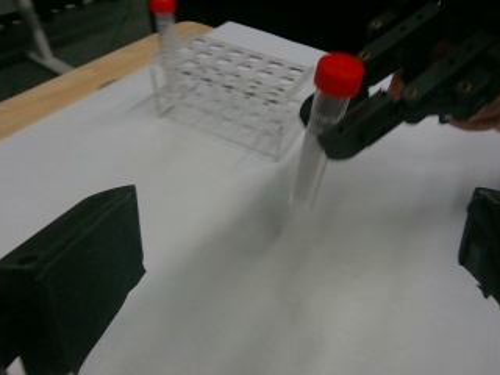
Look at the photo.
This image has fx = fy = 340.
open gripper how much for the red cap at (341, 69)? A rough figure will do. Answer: Around 2 cm
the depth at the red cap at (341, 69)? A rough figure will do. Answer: Around 15 cm
